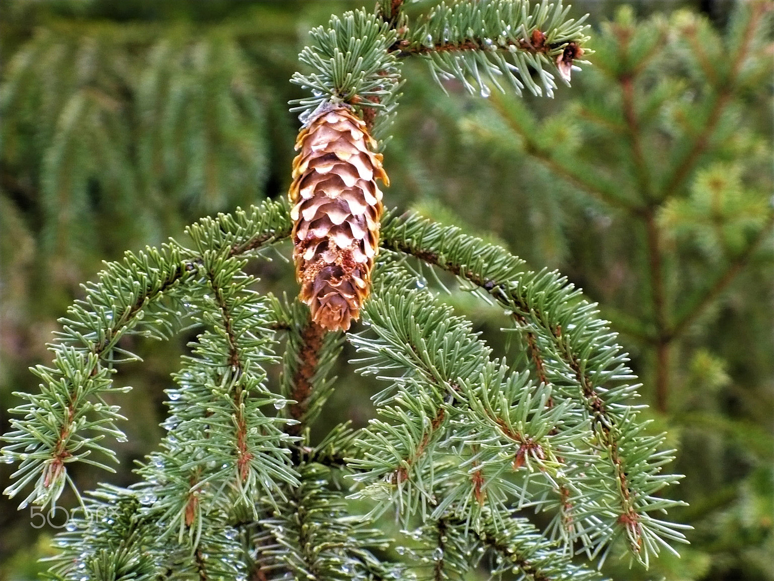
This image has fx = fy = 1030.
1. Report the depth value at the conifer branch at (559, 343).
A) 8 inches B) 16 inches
B
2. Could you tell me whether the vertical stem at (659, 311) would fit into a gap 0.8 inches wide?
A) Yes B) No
A
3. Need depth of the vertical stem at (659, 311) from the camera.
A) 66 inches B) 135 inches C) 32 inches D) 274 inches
C
